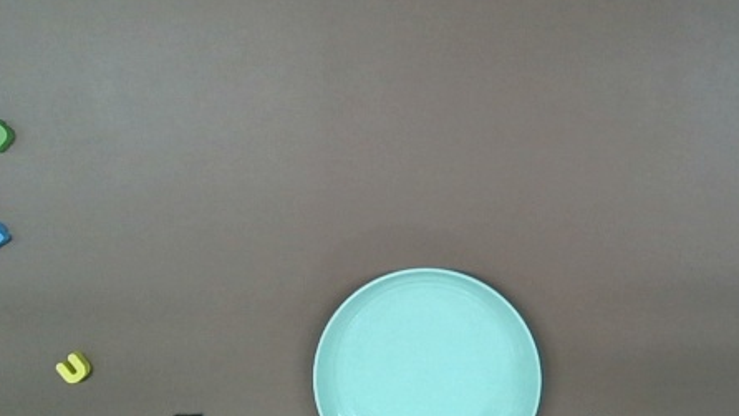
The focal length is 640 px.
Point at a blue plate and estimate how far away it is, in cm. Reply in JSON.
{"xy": [426, 362], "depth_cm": 57.4}
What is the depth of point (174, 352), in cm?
58.6
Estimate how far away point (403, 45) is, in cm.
56.3
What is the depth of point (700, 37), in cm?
55.7
